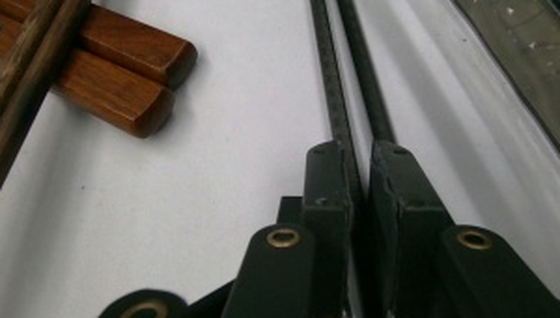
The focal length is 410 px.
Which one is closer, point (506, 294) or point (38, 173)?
point (506, 294)

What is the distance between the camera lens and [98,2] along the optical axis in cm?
14.5

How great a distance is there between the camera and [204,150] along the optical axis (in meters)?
0.121

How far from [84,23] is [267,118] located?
0.063 meters

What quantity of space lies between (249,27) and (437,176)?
7.7 cm

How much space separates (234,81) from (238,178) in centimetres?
3.2

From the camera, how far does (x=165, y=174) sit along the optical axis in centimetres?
11.9

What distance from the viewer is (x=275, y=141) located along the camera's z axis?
0.393 feet

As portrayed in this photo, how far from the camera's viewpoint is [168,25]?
0.454ft

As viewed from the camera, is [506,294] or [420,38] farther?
[420,38]

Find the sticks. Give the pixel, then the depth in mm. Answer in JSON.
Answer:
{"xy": [331, 60], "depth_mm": 126}

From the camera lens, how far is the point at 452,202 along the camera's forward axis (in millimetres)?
108

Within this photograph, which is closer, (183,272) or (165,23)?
(183,272)

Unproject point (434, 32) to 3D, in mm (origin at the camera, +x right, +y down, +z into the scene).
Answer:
(51, -41, 128)

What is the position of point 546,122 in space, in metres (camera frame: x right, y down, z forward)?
(0.076, -0.010, 0.109)

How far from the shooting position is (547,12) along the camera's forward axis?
0.094m

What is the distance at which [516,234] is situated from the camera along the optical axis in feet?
0.339
